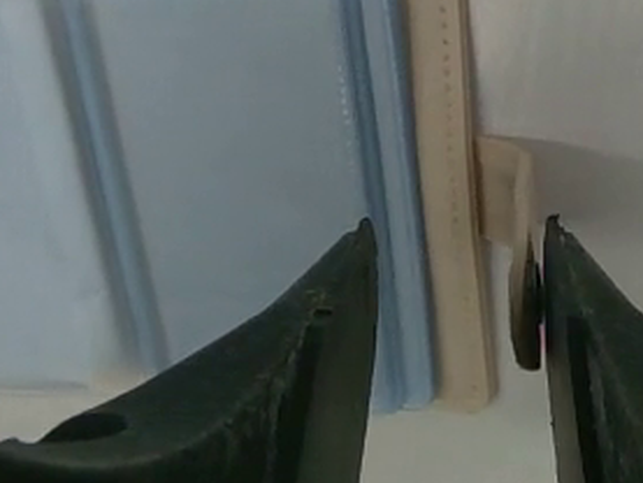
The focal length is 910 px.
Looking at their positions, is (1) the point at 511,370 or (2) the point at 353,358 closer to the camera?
(2) the point at 353,358

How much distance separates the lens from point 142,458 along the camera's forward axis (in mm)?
68

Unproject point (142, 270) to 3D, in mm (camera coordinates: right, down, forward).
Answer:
(-38, 6, 213)

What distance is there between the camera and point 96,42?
0.626 ft

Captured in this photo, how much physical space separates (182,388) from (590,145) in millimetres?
101

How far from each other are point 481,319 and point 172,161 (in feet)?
0.235

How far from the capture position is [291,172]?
0.187m

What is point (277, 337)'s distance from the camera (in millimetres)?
104

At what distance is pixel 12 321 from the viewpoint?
0.776 ft

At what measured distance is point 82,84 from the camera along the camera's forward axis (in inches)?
7.74

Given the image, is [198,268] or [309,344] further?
[198,268]

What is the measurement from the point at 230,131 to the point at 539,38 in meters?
0.065

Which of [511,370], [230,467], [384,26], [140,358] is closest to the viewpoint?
[230,467]

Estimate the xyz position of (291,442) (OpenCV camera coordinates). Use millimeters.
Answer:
(-2, 18, 87)

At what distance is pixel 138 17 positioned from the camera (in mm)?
185

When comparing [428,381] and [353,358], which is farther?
[428,381]

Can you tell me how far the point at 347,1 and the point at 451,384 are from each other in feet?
0.282

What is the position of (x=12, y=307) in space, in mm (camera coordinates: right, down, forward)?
(-71, 15, 234)

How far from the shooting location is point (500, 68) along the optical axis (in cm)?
16.5

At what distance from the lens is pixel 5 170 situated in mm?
215

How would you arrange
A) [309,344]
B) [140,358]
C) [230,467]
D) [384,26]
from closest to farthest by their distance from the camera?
1. [230,467]
2. [309,344]
3. [384,26]
4. [140,358]
